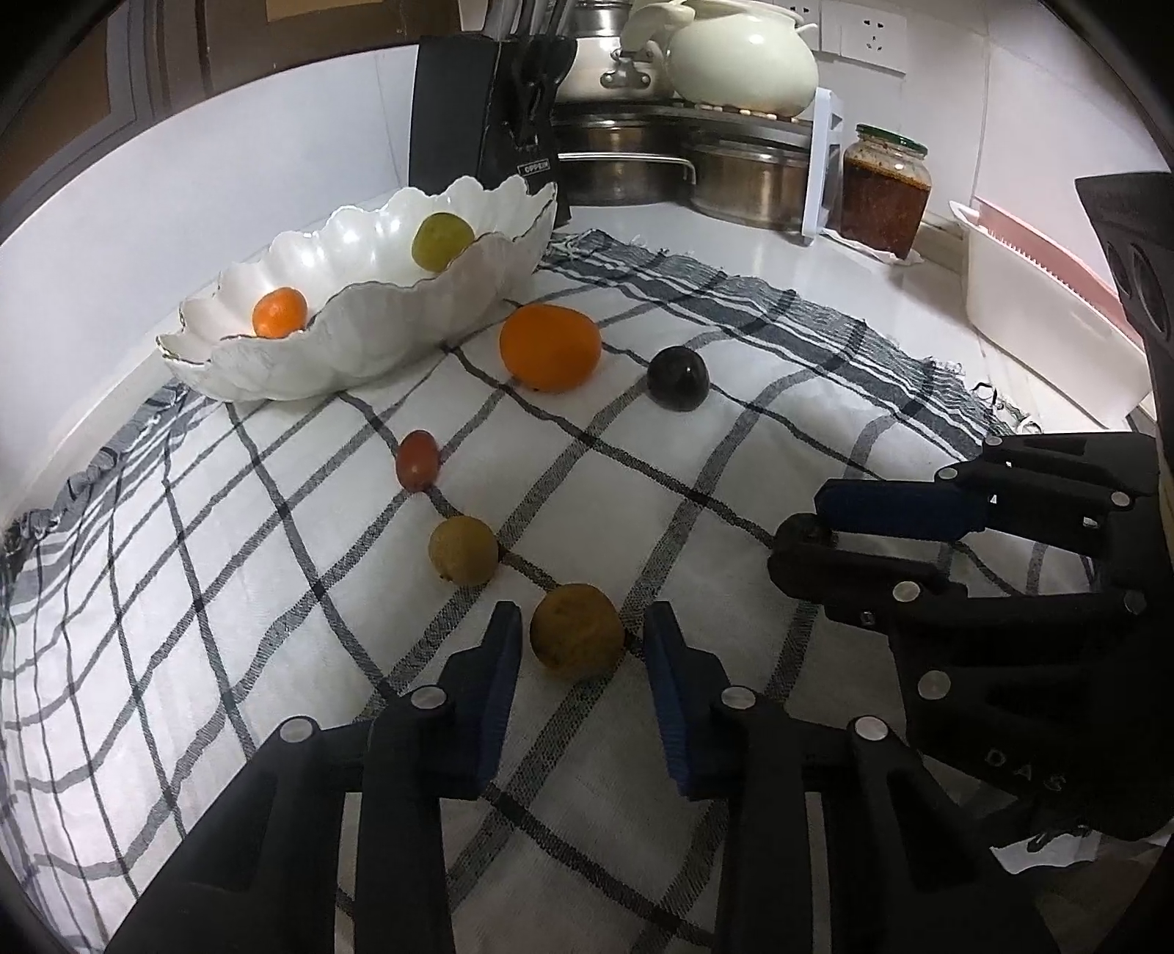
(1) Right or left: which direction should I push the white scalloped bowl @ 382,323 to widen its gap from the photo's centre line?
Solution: left
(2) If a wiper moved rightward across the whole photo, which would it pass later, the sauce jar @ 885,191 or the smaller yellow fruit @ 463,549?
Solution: the sauce jar
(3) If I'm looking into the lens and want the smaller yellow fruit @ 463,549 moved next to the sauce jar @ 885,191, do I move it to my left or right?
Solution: left
